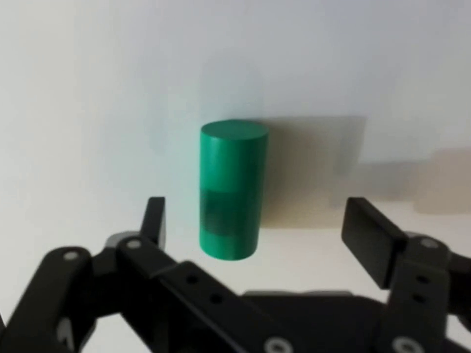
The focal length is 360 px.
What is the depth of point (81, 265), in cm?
10.7
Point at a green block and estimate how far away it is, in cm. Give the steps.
Pixel: (232, 191)
Endpoints: (222, 259), (236, 119)
Span in pixels = √((236 - 222)² + (259 - 119)²) = 141 px
Actual span ≈ 6.4 cm
Depth = focal length · actual span / span in pixels = 360 · 6.4 / 141 = 16.3 cm
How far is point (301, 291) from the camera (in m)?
0.211
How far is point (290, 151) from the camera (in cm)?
17.1
